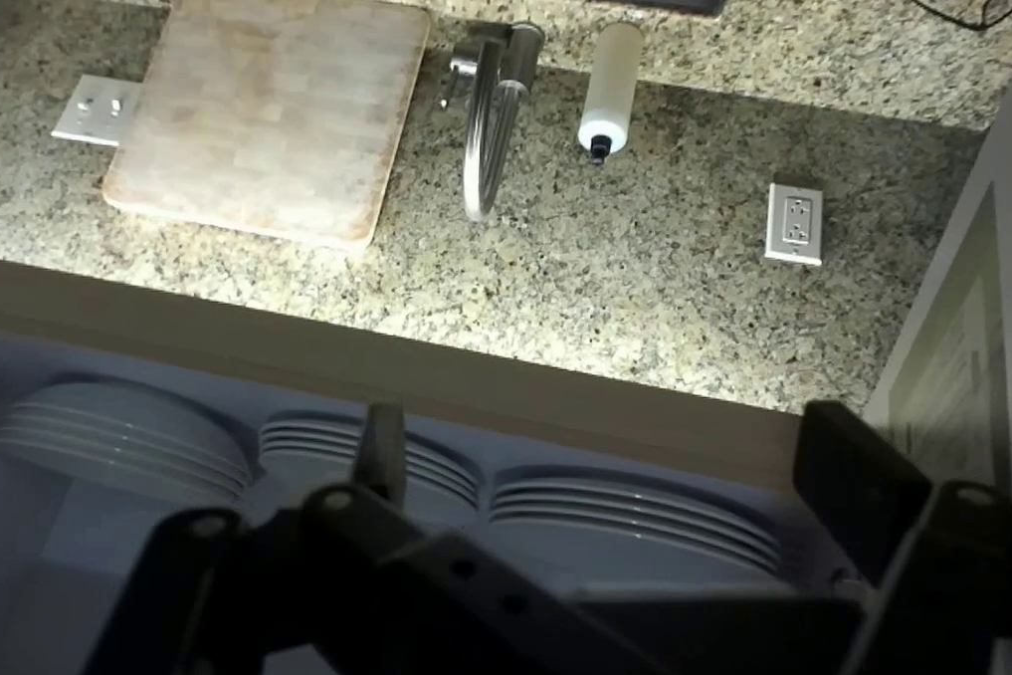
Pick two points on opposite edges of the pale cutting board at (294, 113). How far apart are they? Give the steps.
Actual size ≈ 36.7 cm
Endpoints: (142, 87), (400, 132)
Size in pixels = √((400 − 142)² + (132 − 87)²) = 262 px
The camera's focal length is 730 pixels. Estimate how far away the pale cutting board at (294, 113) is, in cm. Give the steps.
Depth = focal length × actual size ÷ size in pixels = 730 × 36.7 ÷ 262 = 102.3 cm
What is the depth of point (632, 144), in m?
1.014
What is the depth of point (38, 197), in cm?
101.3
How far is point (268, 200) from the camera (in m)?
0.956
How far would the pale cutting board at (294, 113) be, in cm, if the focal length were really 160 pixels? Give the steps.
Depth = focal length × actual size ÷ size in pixels = 160 × 36.7 ÷ 262 = 22.4 cm
